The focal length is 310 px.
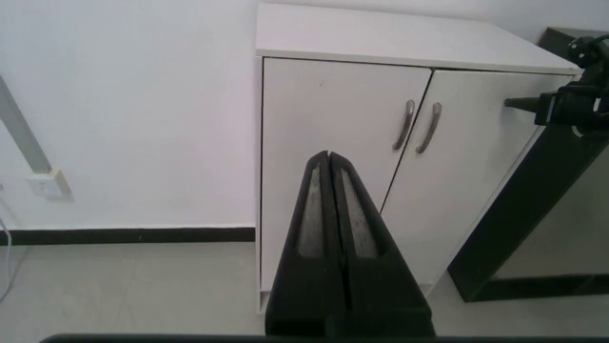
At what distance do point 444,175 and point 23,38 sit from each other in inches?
38.67

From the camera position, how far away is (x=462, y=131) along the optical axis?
0.599 meters

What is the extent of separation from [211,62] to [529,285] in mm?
1290

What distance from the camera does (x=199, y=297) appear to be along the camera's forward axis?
1.038 meters

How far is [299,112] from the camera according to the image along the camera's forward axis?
1.713 feet

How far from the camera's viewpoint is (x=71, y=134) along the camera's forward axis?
856mm

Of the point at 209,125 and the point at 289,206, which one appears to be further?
the point at 209,125

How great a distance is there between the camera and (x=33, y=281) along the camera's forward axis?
101.9 cm

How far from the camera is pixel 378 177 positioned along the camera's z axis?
648mm

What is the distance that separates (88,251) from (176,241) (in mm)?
302

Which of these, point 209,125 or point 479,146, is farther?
point 209,125

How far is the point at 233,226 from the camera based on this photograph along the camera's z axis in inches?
45.66

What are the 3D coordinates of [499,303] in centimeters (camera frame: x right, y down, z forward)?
(73.1, 47.8, 115.2)

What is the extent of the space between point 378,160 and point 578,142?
503 mm

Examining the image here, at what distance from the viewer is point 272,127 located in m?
0.533

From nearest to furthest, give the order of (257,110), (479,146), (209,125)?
1. (257,110)
2. (479,146)
3. (209,125)

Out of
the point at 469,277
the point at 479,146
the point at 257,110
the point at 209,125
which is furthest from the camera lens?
the point at 469,277

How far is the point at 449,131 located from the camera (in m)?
0.597

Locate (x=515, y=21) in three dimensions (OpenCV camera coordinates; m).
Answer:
(0.540, -0.390, 0.788)

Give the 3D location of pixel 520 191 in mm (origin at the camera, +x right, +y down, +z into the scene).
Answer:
(612, 48, 869)

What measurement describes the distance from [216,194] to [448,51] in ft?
2.613

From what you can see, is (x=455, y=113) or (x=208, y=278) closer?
(x=455, y=113)

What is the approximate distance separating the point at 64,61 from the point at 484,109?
926 mm
